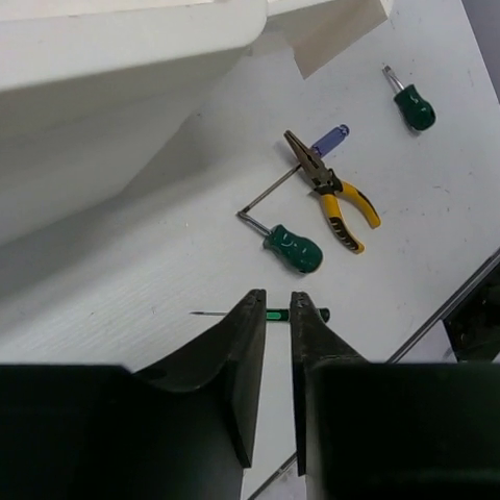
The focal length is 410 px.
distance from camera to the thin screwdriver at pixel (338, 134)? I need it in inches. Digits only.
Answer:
18.5
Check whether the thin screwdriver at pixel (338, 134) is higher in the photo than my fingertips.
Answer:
yes
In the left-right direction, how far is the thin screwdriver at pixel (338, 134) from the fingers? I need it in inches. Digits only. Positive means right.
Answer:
2.2
